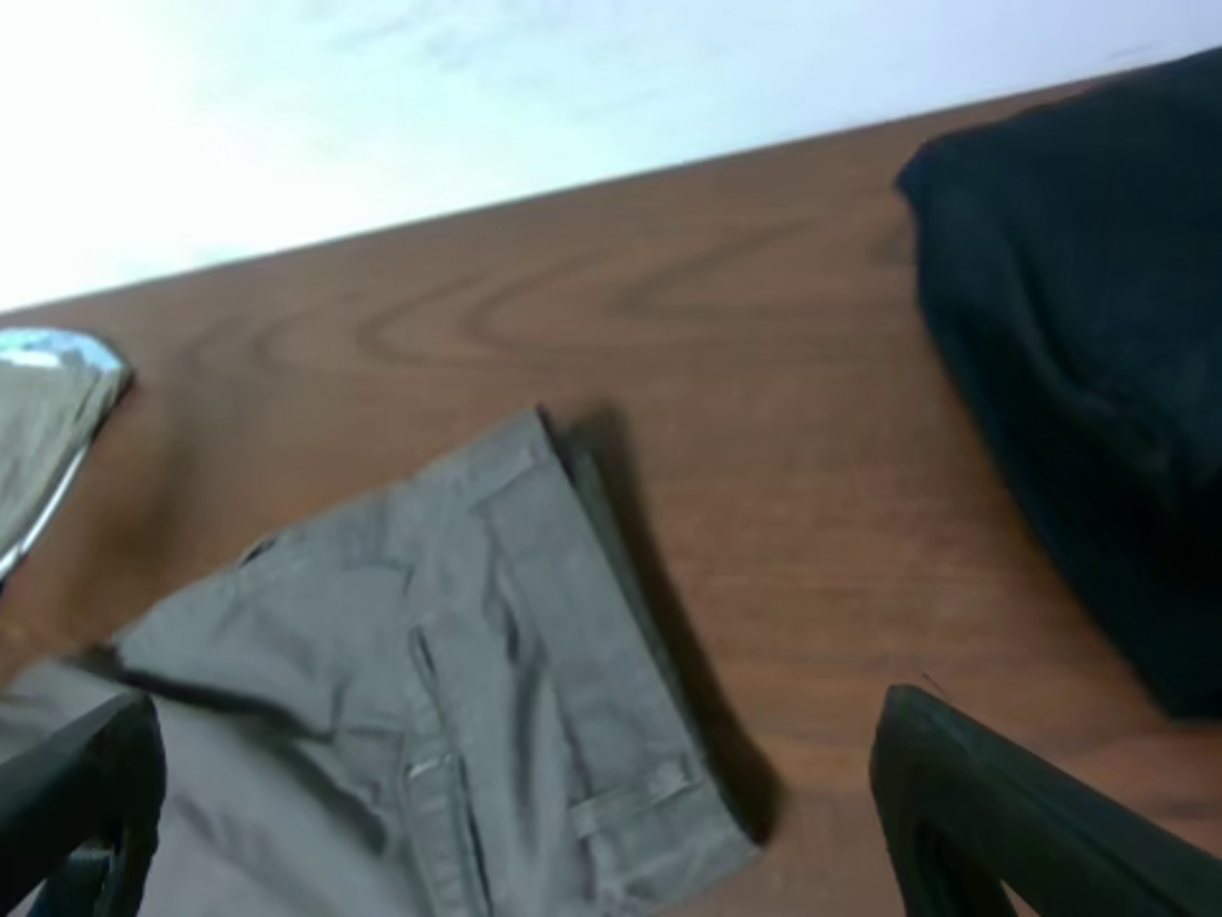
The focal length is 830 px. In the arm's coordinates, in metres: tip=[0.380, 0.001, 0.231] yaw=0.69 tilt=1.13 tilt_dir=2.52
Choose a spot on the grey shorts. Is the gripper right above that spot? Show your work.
Grey shorts: at (436, 762)
Spot straight below the gripper: below the picture
Offset right in the picture: about -0.158 m
Offset up in the picture: about 0.075 m
Picture right, in the arm's axes = (cos(yaw), sin(yaw)) = (cos(0.69), sin(0.69)) = (0.771, 0.637)
Picture up, in the arm's axes = (-sin(yaw), cos(yaw)) = (-0.637, 0.771)
Move = offset right * picture right + offset up * picture up = -0.158 * (0.771, 0.637) + 0.075 * (-0.637, 0.771) = (-0.170, -0.043) m
Target = tip + move = (0.380, 0.001) + (-0.170, -0.043) = (0.210, -0.042) m
Distance to move = sqrt((-0.170)^2 + (-0.043)^2) = 0.175 m
Lined up (within 0.02 m)? 0.175 >= 0.02, so no
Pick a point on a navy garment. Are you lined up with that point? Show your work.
Navy garment: at (1126, 212)
Spot straight below the gripper: below the picture
Offset right in the picture: about 0.146 m
Offset up in the picture: about 0.206 m
Picture right, in the arm's axes = (cos(yaw), sin(yaw)) = (cos(0.69), sin(0.69)) = (0.771, 0.637)
Picture up, in the arm's axes = (-sin(yaw), cos(yaw)) = (-0.637, 0.771)
Move = offset right * picture right + offset up * picture up = 0.146 * (0.771, 0.637) + 0.206 * (-0.637, 0.771) = (-0.019, 0.252) m
Target = tip + move = (0.380, 0.001) + (-0.019, 0.252) = (0.361, 0.253) m
Distance to move = sqrt((-0.019)^2 + 0.252^2) = 0.253 m
Lined up (within 0.02 m)? 0.253 >= 0.02, so no
